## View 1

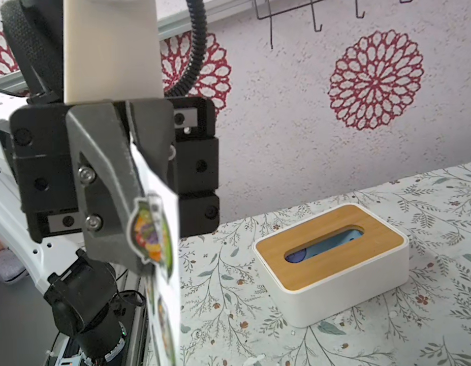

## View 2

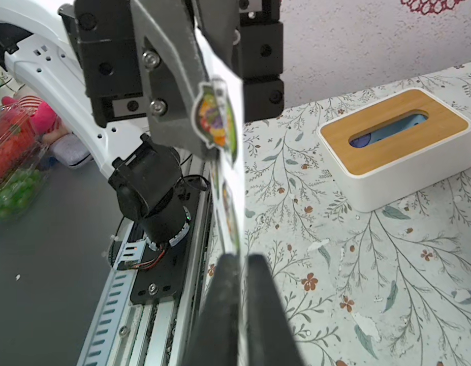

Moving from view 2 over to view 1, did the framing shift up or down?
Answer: up
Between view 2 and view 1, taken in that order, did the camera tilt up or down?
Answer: up
